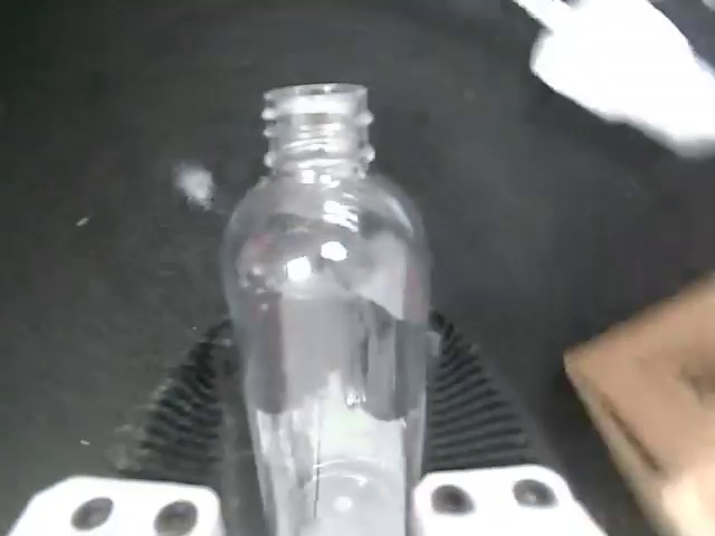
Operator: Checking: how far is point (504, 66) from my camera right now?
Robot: The estimated depth of point (504, 66) from the camera is 4.6 in.
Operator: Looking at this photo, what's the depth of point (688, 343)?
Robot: Point (688, 343) lies at roughly 5.8 in from the camera.
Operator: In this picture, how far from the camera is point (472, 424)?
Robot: The camera is separated from point (472, 424) by 3.7 in.
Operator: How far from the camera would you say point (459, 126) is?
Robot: The camera sees point (459, 126) at a depth of 4.8 in.
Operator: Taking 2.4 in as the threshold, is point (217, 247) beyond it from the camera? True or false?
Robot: true
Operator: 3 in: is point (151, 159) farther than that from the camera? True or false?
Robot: true
